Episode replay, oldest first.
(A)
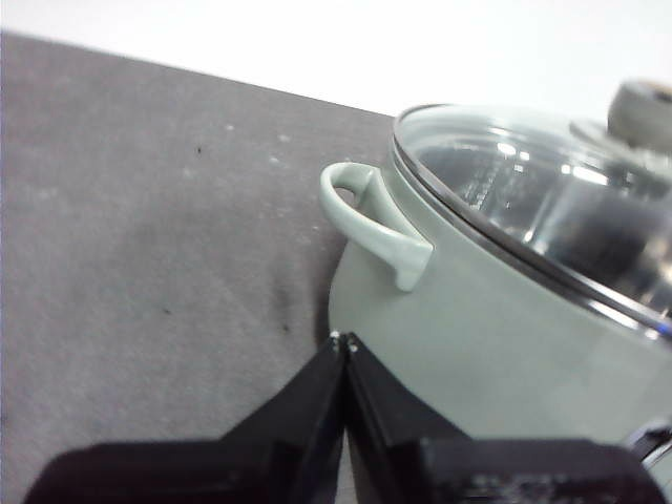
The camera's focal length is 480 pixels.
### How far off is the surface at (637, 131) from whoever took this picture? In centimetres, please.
About 22.3 cm from the camera.

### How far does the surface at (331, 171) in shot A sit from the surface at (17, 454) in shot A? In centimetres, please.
Roughly 18.2 cm.

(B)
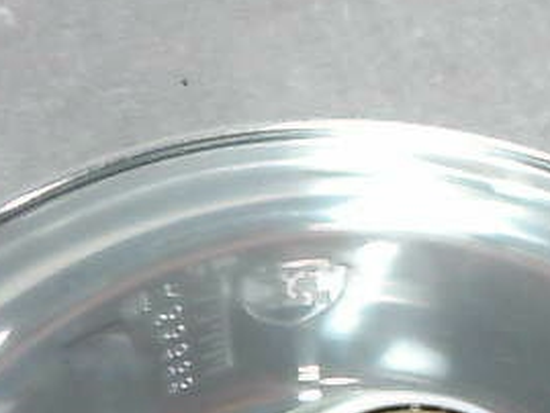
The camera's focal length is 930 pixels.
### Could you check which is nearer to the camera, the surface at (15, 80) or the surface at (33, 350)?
The surface at (33, 350), I think.

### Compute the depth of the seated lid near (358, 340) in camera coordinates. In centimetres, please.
Estimated at 22.3 cm.

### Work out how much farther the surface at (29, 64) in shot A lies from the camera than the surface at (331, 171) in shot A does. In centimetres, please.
33.4 cm farther.

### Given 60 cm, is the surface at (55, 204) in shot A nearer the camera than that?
yes

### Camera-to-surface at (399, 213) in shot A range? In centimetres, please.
That's 20.9 cm.

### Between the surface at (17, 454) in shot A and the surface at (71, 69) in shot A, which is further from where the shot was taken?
The surface at (71, 69) in shot A.

